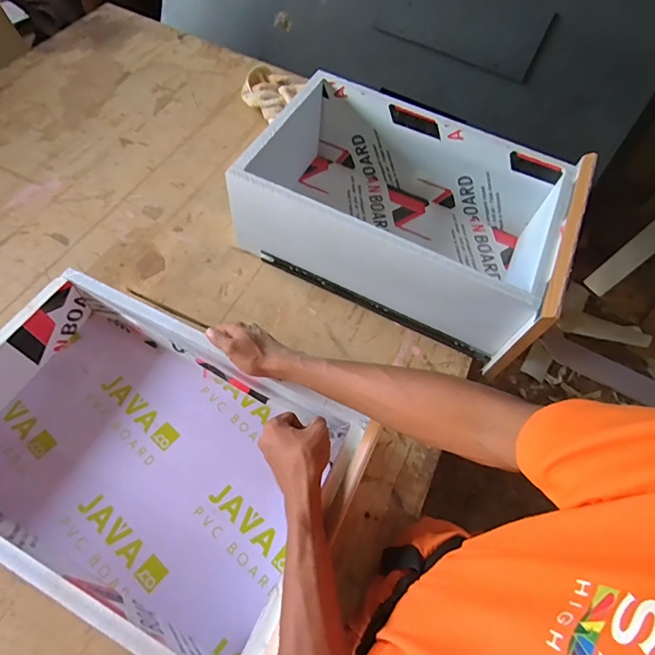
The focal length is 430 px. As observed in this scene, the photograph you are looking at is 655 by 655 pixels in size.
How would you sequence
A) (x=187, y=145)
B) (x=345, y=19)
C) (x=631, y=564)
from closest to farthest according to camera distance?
(x=631, y=564)
(x=187, y=145)
(x=345, y=19)

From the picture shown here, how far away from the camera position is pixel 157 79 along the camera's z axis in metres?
1.075

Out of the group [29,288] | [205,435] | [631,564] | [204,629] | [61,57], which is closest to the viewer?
[631,564]

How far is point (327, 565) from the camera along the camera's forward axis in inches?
16.18

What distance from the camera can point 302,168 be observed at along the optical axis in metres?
0.911

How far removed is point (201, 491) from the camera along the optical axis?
579 millimetres

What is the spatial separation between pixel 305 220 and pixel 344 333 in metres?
0.202

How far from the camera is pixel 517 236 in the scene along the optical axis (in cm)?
88.9

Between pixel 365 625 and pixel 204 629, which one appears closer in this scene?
pixel 365 625

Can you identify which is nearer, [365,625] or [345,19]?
[365,625]

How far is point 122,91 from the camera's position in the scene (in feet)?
3.384

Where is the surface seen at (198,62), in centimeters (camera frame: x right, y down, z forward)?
(-34.1, -70.3, 113.0)

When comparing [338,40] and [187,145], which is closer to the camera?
[187,145]

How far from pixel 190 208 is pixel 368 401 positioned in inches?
23.99

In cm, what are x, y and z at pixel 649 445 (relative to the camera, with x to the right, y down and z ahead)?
(17.5, 6.4, 23.2)

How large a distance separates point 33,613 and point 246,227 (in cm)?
60.3

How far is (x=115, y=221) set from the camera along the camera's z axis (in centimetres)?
82.1

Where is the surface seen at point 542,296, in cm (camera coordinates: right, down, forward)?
(29.7, -4.2, 59.0)

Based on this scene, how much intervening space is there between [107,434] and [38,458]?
0.093 m

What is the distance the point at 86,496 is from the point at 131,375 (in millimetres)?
178

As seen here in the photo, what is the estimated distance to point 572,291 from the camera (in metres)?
1.866

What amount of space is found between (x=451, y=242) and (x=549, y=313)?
344 mm

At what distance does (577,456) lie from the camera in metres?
0.266
